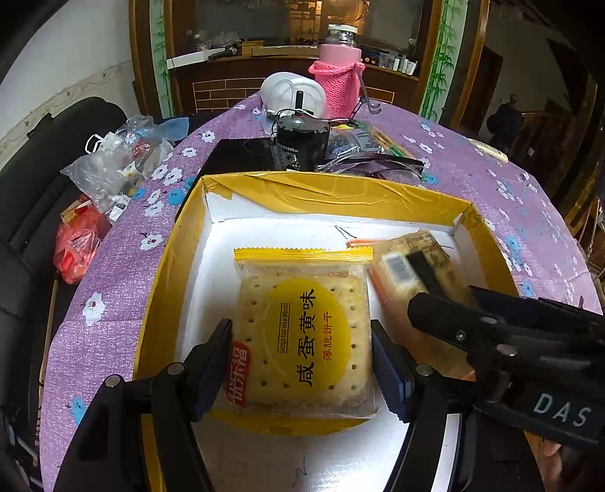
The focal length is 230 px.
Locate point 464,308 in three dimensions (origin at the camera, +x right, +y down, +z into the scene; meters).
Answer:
(0.071, 0.020, 0.079)

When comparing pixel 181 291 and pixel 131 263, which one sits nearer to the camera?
pixel 181 291

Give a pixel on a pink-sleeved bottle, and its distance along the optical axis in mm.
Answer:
[338,85], 282 mm

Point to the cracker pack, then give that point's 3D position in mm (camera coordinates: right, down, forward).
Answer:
(408, 265), at (75, 3, 145)

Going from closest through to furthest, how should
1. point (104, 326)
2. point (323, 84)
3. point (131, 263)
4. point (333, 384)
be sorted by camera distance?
point (333, 384)
point (104, 326)
point (131, 263)
point (323, 84)

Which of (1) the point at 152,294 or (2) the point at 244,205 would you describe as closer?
(1) the point at 152,294

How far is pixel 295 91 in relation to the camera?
10.24 inches

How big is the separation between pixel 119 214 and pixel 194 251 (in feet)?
2.29

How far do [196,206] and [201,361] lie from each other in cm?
10.2

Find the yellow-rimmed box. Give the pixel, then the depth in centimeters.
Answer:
(340, 197), 16.7 centimeters

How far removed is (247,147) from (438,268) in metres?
0.24

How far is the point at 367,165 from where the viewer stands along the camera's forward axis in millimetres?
236

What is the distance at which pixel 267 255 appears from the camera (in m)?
0.13

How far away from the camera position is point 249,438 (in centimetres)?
9.7

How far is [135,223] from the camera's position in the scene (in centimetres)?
17.4

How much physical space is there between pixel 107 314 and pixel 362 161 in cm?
27.2

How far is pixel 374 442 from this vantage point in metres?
0.10

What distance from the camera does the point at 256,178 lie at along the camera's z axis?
15.3cm

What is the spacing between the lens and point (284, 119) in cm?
21.5

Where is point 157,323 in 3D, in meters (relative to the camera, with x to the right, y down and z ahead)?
(-0.071, 0.031, 0.098)
